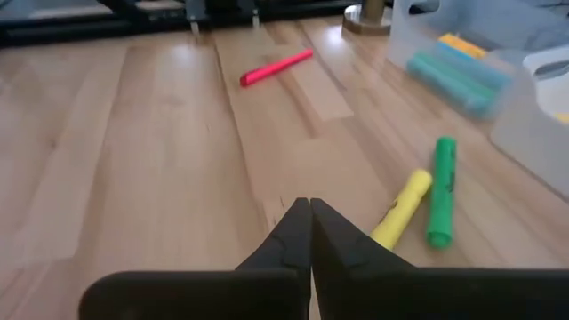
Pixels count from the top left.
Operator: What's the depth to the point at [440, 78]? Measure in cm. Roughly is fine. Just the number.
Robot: 35
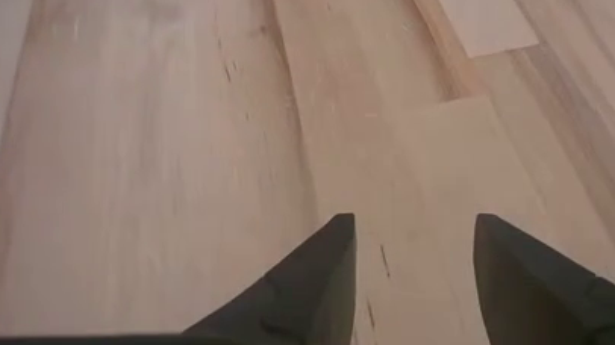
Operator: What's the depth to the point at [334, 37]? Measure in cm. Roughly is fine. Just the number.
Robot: 26
